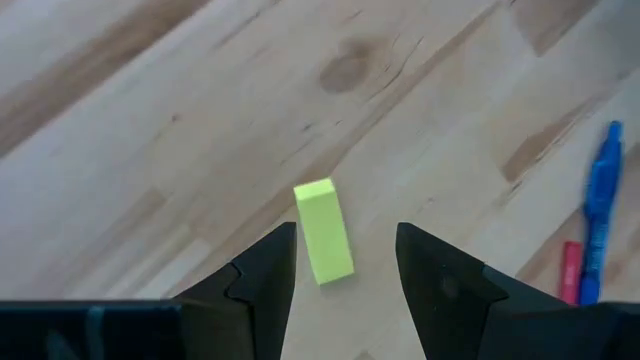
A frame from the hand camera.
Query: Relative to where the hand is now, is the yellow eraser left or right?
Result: left
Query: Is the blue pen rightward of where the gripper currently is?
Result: yes
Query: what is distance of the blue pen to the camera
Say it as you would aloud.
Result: twenty centimetres
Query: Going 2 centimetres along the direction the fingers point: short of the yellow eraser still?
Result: yes
